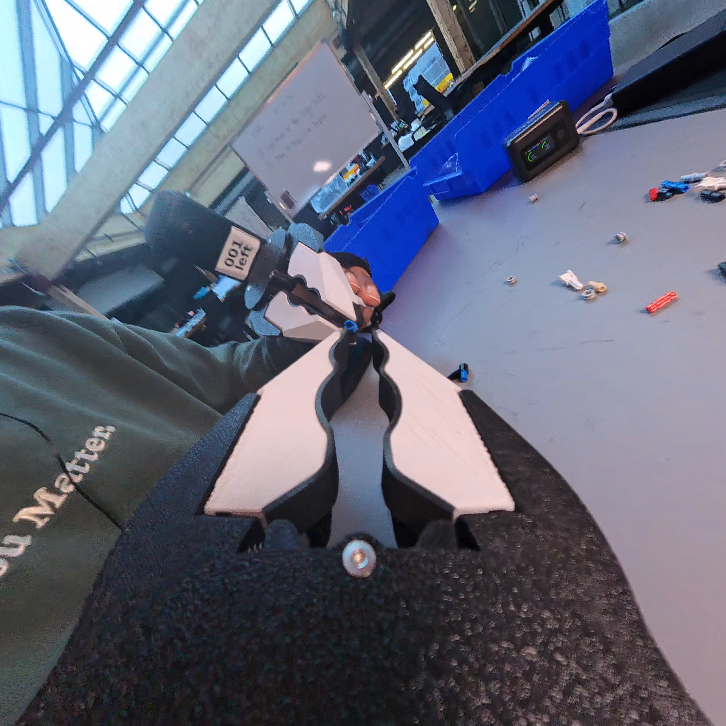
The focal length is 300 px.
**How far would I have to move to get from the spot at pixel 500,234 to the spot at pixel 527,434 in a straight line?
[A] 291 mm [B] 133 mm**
A

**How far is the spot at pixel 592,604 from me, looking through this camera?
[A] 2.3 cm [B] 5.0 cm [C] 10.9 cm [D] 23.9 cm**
B

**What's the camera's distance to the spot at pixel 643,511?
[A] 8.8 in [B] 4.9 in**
B

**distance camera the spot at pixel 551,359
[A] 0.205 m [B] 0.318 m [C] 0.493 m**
A

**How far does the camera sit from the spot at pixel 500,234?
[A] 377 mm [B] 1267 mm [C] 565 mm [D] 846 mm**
A

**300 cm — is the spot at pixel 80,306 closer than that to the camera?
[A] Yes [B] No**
B

